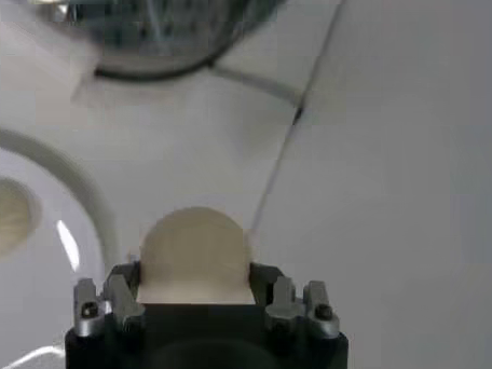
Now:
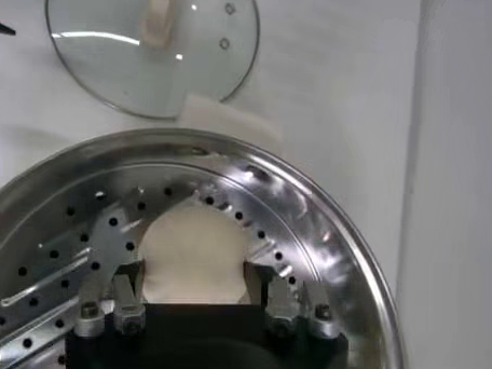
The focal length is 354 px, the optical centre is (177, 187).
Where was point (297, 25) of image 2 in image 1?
out of view
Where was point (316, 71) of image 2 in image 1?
out of view
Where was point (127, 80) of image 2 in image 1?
out of view
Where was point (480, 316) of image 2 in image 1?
[340, 122]
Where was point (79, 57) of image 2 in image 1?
out of view
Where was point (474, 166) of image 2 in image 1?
[379, 33]
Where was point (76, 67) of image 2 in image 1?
out of view
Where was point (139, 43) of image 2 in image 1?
out of view
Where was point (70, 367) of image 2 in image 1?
on the gripper
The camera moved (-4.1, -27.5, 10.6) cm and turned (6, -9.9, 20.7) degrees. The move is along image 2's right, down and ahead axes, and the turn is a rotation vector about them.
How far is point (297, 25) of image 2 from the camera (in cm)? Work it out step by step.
In image 1: out of view, so can't triangulate
Depth by eye ≈ 50.2 cm
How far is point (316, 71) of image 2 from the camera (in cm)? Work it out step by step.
In image 1: out of view, so can't triangulate
Depth by eye ≈ 49.7 cm
